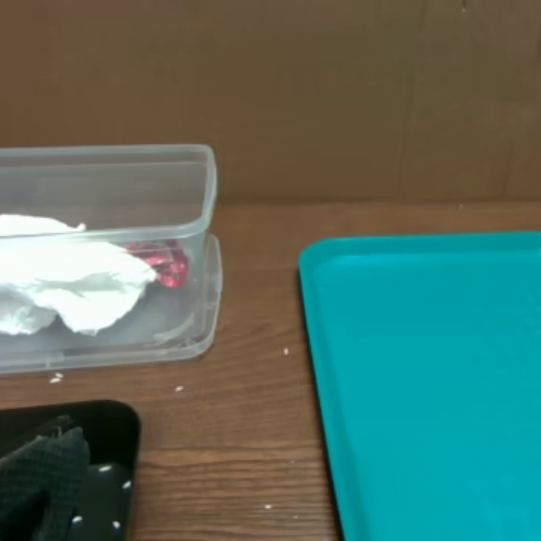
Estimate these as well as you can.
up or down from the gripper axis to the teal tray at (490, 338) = down
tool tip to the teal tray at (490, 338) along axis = 257 millimetres
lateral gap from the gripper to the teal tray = right: 134 millimetres
